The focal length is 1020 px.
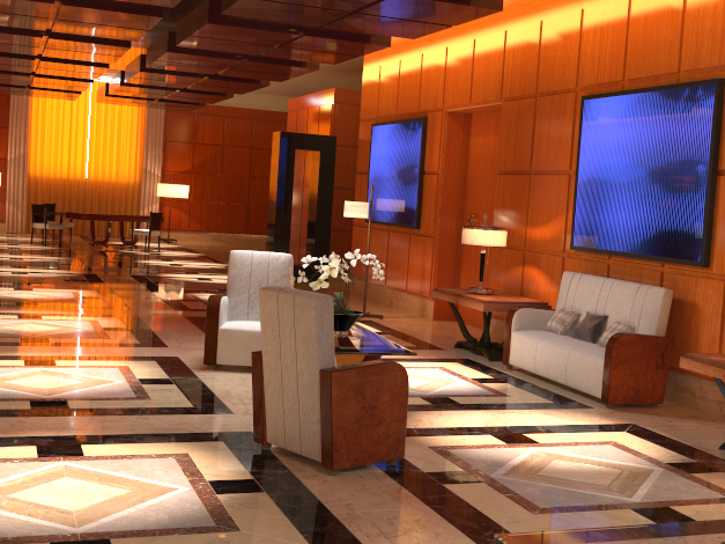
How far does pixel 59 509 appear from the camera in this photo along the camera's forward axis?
4668 millimetres

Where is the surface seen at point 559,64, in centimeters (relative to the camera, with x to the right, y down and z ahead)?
(196, -207, 1011)

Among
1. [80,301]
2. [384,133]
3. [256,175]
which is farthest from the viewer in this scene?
[256,175]

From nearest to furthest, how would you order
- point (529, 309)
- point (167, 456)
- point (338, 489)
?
1. point (338, 489)
2. point (167, 456)
3. point (529, 309)

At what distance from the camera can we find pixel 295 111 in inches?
856

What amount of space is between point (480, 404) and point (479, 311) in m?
4.82

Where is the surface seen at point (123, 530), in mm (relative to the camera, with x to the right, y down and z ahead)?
(-1022, 1105, 4440)

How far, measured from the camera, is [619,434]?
22.7ft

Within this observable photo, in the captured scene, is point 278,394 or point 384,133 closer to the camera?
point 278,394

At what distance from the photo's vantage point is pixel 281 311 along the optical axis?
5620 mm

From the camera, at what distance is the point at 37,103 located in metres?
26.6

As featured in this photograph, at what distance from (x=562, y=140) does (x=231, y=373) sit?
4036mm

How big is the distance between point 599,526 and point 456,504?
71 centimetres

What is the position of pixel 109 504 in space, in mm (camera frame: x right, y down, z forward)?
(-1167, 1070, 4792)

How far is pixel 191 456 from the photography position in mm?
5713

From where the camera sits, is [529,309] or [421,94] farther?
[421,94]

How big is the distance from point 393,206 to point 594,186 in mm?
5101

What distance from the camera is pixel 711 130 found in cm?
779

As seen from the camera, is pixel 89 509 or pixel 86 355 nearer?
pixel 89 509

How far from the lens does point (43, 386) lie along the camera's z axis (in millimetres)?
7399

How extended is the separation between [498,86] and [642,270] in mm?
3485

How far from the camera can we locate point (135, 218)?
23049 mm

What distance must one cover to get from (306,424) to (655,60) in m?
4.87
